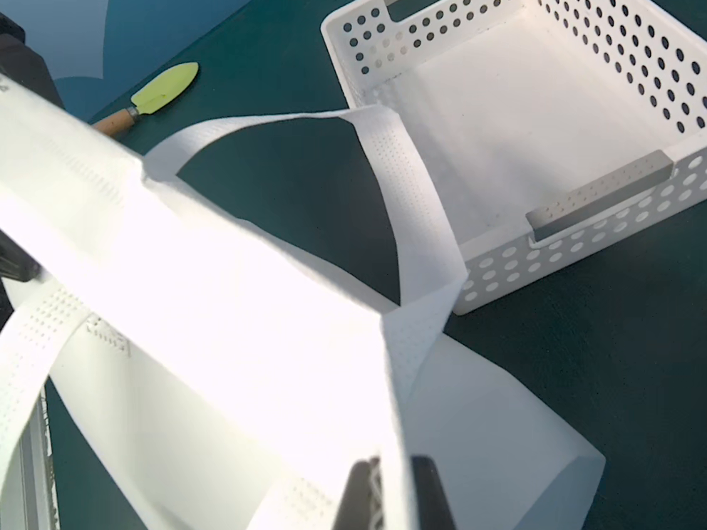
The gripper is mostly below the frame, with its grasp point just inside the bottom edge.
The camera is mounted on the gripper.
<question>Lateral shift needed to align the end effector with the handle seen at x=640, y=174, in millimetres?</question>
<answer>Right by 144 mm</answer>
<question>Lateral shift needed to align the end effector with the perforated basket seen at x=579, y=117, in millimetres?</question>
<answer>Right by 169 mm</answer>
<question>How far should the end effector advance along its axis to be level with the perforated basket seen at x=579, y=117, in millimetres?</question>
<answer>333 mm</answer>
